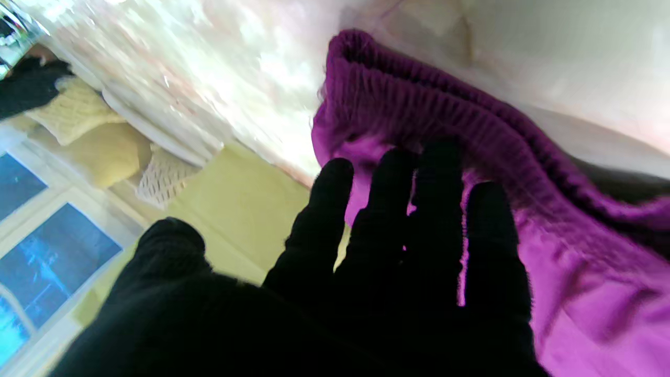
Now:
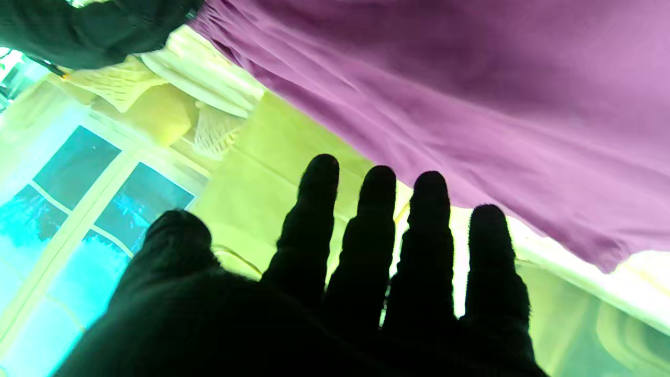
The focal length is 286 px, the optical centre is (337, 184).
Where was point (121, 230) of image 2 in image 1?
[20, 282]
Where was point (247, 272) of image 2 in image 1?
hidden
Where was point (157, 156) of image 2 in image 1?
[90, 198]
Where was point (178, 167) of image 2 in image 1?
[111, 212]
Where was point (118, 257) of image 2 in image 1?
[4, 317]
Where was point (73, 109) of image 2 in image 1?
[4, 134]
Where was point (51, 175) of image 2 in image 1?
out of view
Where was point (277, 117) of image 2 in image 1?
[231, 174]
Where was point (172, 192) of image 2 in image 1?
[97, 242]
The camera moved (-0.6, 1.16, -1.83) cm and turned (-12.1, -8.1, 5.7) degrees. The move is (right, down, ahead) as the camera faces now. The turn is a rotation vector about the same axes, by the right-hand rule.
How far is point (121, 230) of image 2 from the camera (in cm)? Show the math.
Same point in image 1: (20, 282)
Lens distortion: too large to triangulate
Estimated depth ≈ 84.5 cm
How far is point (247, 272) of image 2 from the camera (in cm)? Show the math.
Same point in image 1: hidden, so can't triangulate
Estimated depth ≈ 37.2 cm
